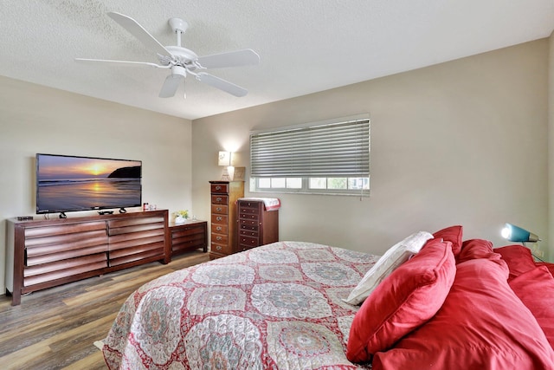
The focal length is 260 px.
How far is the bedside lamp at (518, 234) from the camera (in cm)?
180.2
